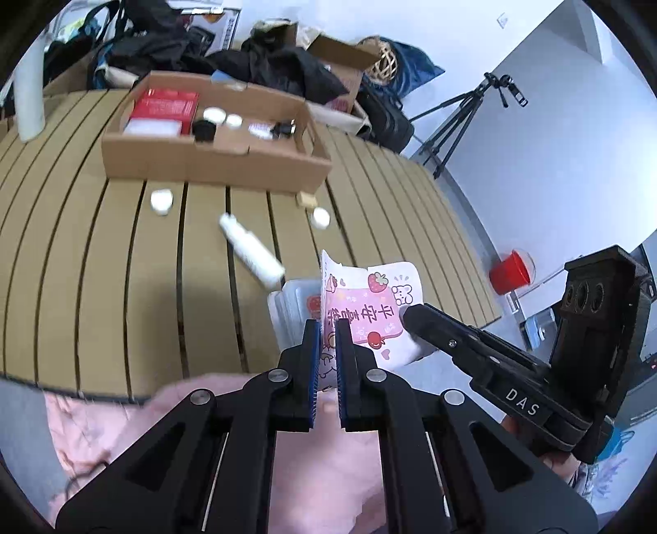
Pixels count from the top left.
Seen from the camera, the white tube at column 251, row 251 lies at a depth of 25 centimetres.
Along the camera's viewing axis, the red bucket at column 509, row 273 is 164 centimetres out.
The camera sees the small tan block at column 306, row 200 at a depth of 35 centimetres.
Looking through the camera, the open cardboard box at column 214, row 164 is about 27 centimetres away.
The red box at column 166, row 105 sits 27 centimetres from the camera.
From the viewpoint of this photo, the pink strawberry label at column 366, row 312 is 17 centimetres away.
The point at column 132, row 383 is at a depth of 15 centimetres.
